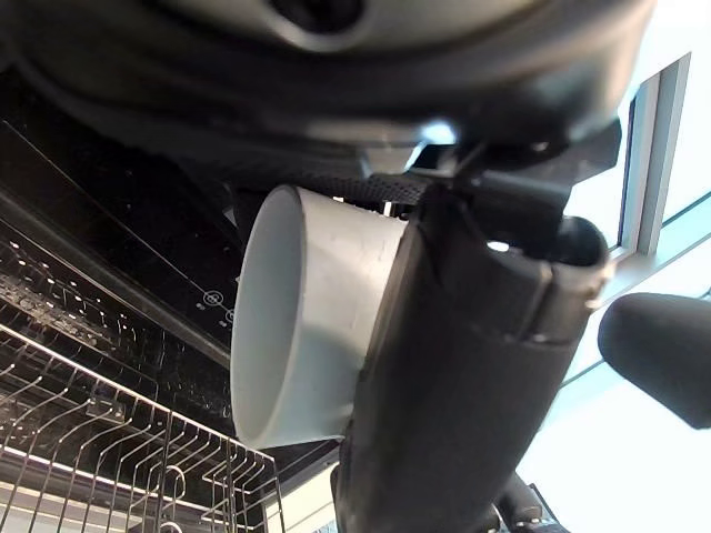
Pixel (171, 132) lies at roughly 2.1 inches from the camera.
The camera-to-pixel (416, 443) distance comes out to 2.5 inches.
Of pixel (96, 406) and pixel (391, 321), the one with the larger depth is pixel (96, 406).
